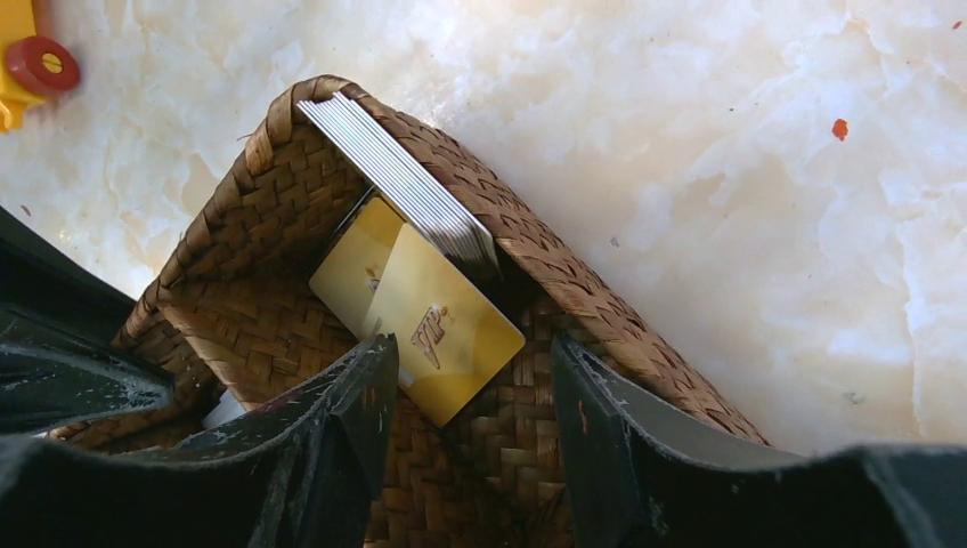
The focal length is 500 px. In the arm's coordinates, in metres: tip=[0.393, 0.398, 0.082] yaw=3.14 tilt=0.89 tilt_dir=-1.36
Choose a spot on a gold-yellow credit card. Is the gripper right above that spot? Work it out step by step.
Gold-yellow credit card: pixel (457, 339)
Going straight down, the gripper lands at: (489, 336)
Offset right in the image ~ -0.012 m
Offset up in the image ~ -0.002 m
Image right, in the arm's axes = (cos(yaw), sin(yaw)) = (cos(3.14), sin(3.14)) = (-1.000, 0.002)
Image up, in the arm's axes = (-sin(yaw), cos(yaw)) = (-0.002, -1.000)
Move = offset right * image right + offset up * image up = -0.012 * (-1.000, 0.002) + (-0.002) * (-0.002, -1.000) = (0.012, 0.002) m
New position = tip + move = (0.393, 0.398) + (0.012, 0.002) = (0.405, 0.400) m
Distance to move = sqrt(0.012**2 + 0.002**2) = 0.012 m
Lined up (within 0.02 m)? 0.012 < 0.02, so yes
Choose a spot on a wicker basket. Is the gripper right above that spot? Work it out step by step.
Wicker basket: pixel (229, 319)
Going straight down, the gripper lands at: (489, 336)
Offset right in the image ~ -0.089 m
Offset up in the image ~ 0.006 m
Image right, in the arm's axes = (cos(yaw), sin(yaw)) = (cos(3.14), sin(3.14)) = (-1.000, 0.002)
Image up, in the arm's axes = (-sin(yaw), cos(yaw)) = (-0.002, -1.000)
Move = offset right * image right + offset up * image up = -0.089 * (-1.000, 0.002) + 0.006 * (-0.002, -1.000) = (0.089, -0.006) m
New position = tip + move = (0.393, 0.398) + (0.089, -0.006) = (0.482, 0.392) m
Distance to move = sqrt(0.089**2 + (-0.006)**2) = 0.089 m
Lined up (within 0.02 m)? 0.089 >= 0.02, so no
